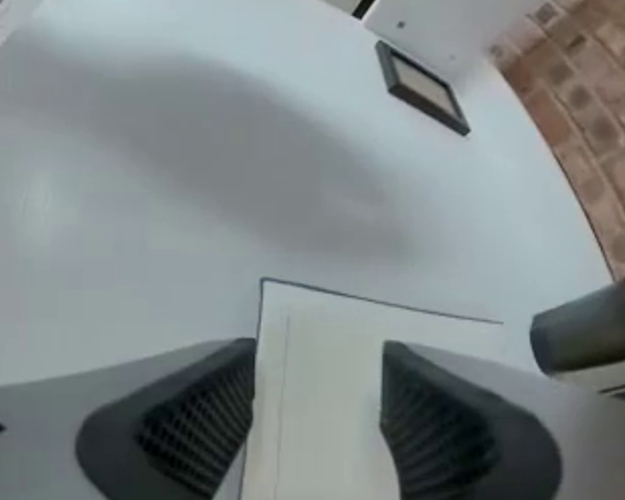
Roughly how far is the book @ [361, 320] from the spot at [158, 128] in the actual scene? 17.0 cm.
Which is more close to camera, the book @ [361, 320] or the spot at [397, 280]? The book @ [361, 320].
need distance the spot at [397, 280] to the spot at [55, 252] 21.0 cm.
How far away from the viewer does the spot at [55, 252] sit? 12.1 cm.
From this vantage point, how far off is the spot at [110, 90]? 16.0 cm.
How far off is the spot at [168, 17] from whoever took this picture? 20.6 cm.
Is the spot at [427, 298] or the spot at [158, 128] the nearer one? The spot at [158, 128].
